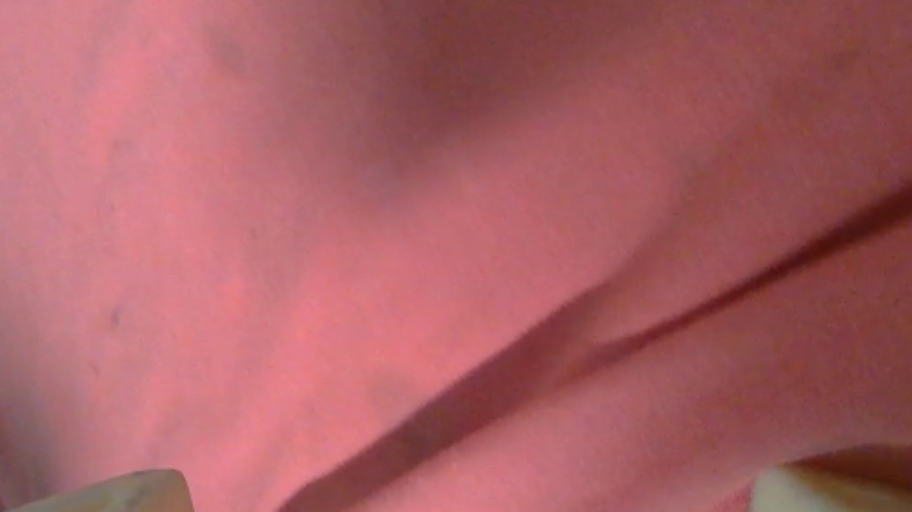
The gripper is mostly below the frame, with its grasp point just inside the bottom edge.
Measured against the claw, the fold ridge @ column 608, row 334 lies right.
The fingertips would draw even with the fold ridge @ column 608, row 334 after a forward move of 0.8 inches.
